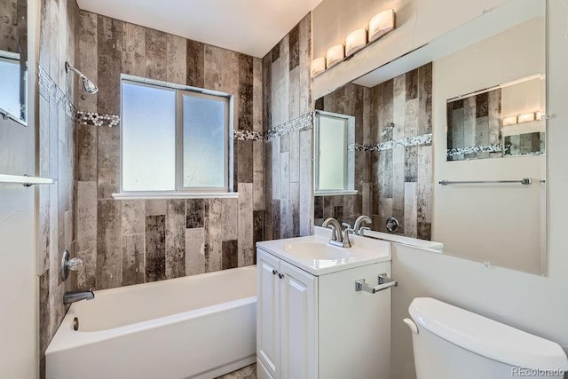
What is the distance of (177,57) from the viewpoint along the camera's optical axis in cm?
235

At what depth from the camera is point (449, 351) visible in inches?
36.0

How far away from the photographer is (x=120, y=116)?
85.1 inches

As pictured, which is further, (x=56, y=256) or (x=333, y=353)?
(x=56, y=256)

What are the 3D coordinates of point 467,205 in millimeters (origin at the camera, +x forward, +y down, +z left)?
(1160, 73, -837)

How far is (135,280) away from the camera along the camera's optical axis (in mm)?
2207

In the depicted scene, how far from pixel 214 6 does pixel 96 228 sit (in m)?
2.00

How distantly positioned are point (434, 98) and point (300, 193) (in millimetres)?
1199

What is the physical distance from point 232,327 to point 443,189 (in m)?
1.59

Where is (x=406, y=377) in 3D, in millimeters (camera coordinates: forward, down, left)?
(1376, 1019, -666)

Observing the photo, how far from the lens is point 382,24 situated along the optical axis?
144cm

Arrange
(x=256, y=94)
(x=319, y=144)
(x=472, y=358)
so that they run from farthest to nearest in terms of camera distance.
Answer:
(x=256, y=94), (x=319, y=144), (x=472, y=358)

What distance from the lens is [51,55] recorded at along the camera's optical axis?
4.75 ft

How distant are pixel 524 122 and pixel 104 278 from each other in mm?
2829

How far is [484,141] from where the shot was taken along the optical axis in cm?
110

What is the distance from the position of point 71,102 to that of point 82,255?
1.17m

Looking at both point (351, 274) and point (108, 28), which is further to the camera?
point (108, 28)

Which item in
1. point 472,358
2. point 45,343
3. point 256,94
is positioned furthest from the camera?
point 256,94

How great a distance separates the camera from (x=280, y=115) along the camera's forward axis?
2.46 m

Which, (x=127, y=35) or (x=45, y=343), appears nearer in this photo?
(x=45, y=343)

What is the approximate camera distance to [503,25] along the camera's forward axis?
40.6 inches

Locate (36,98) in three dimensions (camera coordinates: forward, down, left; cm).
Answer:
(121, -44, 118)

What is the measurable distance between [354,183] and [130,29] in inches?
89.2
